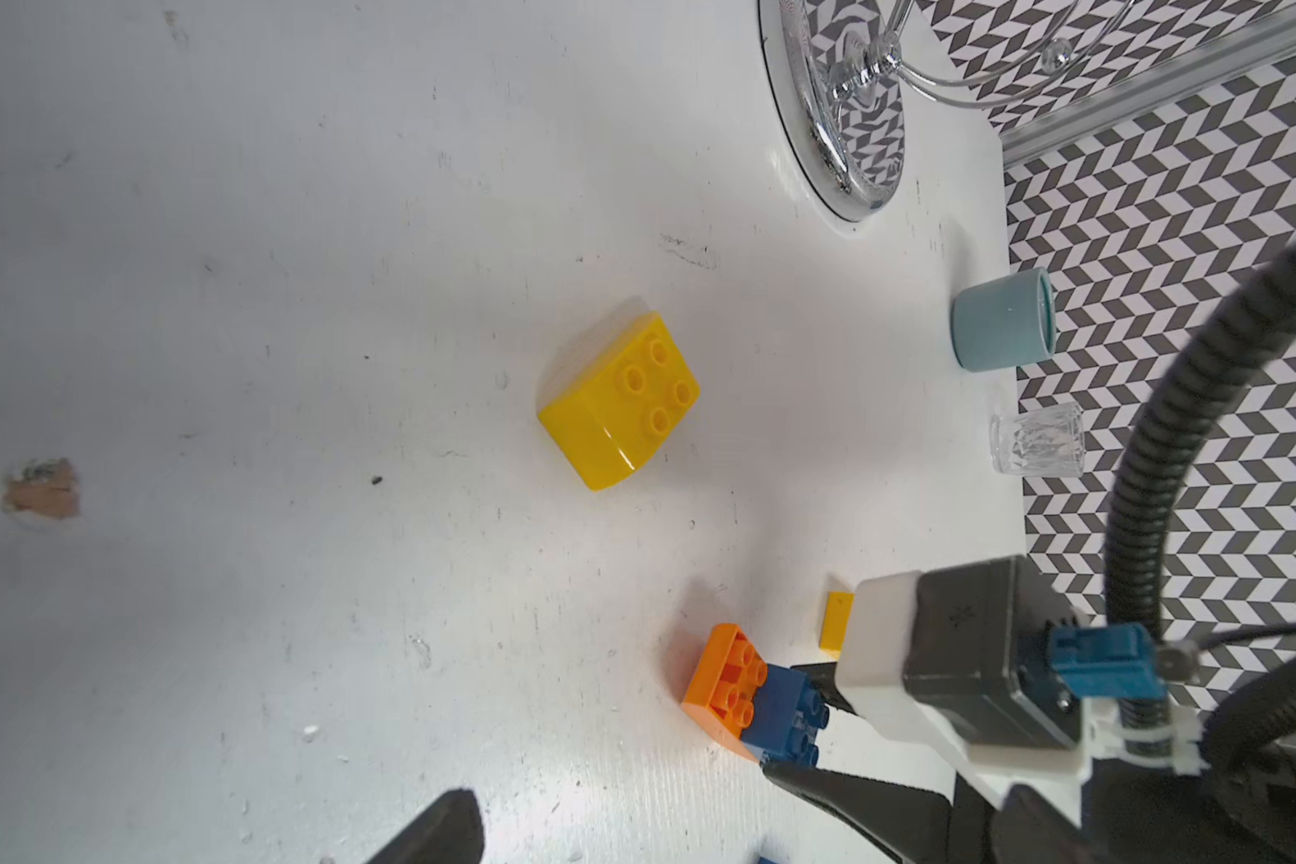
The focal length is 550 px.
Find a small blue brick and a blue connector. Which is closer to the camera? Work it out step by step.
Small blue brick: at (790, 709), depth: about 22.1 cm
Blue connector: at (1102, 658), depth: about 11.4 cm
Depths: 11.4 < 22.1
Closer to the camera: blue connector
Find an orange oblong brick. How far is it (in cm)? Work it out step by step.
Pixel: (731, 668)
Endpoints: (689, 685), (754, 694)
Size in the image = sqrt((754 - 689)^2 + (694 - 685)^2) = 66 px
Actual size: about 2.7 cm
Depth = focal length * actual size / size in the image = 550 * 2.7 / 66 = 22.5 cm
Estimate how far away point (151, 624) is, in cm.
11.5
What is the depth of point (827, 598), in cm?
31.9
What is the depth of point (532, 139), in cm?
19.1
